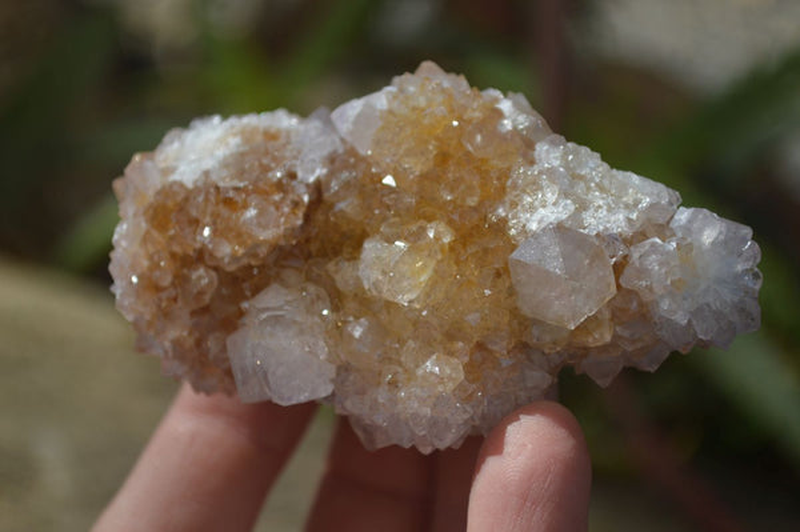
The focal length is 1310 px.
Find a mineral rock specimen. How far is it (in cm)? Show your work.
Pixel: (415, 260)
Edge pixels: (116, 244), (756, 276)
Apparent size = √((756 − 116)² + (276 − 244)²) = 641 px
True size ≈ 9.3 cm
Depth = focal length × true size / apparent size = 1310 × 9.3 / 641 = 19.0 cm
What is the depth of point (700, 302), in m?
0.183
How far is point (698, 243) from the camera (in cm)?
18.4
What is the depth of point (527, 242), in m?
0.183
